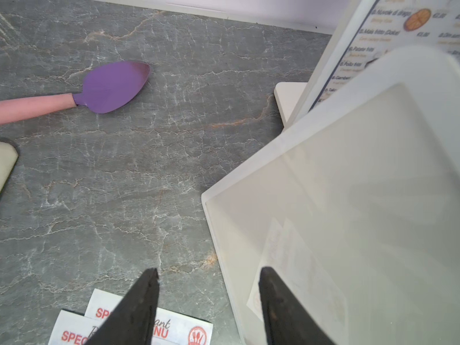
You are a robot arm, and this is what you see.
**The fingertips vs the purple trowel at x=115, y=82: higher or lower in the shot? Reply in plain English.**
In the shot, the fingertips appear lower than the purple trowel at x=115, y=82.

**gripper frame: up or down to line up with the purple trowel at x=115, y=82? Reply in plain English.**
In the gripper's own frame, pointing straight at the purple trowel at x=115, y=82 requires the gripper to move up.

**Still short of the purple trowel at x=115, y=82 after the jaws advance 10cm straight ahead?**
yes

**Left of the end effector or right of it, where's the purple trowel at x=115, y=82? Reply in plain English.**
Horizontally, the purple trowel at x=115, y=82 is offset from the gripper to the left.

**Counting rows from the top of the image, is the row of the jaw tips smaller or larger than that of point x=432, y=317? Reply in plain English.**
The row number is smaller for the jaw tips.

